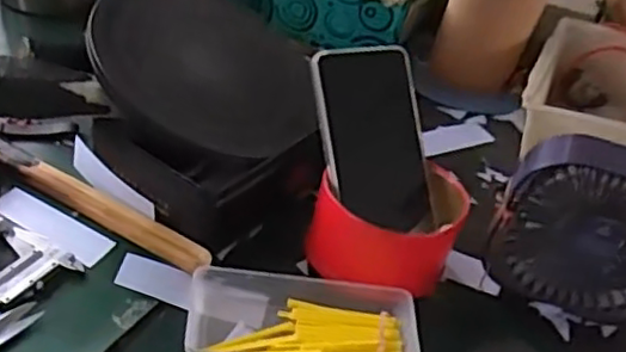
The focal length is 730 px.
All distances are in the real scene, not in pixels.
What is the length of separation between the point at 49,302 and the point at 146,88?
179 millimetres

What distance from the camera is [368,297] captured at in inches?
21.40

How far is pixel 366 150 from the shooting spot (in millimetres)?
577

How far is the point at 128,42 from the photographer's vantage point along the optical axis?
57.9cm

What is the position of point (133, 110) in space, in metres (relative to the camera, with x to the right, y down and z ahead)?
(-0.135, -0.050, 0.545)

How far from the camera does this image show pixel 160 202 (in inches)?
21.97

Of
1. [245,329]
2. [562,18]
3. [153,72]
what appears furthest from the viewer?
[562,18]

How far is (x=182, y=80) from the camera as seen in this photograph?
0.589 metres

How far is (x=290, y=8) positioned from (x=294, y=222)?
29.2 cm

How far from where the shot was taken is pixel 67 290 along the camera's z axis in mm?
507

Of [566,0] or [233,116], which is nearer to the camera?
[233,116]

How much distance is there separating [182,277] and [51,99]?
0.165m

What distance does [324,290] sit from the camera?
54.6 centimetres

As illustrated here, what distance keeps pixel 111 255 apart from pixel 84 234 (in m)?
0.034

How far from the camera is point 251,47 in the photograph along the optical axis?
26.04 inches

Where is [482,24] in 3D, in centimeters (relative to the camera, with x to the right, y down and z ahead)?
(15.2, -14.2, 78.2)

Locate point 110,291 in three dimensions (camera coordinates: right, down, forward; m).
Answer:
(-0.147, 0.084, 0.514)

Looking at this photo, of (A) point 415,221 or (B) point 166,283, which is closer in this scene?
(B) point 166,283

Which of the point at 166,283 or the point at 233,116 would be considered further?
the point at 233,116

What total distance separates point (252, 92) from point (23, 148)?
205 millimetres

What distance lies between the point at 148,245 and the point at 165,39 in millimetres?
178

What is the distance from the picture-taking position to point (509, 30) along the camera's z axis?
0.791 meters

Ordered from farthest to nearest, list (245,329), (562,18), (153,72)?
(562,18) > (153,72) > (245,329)
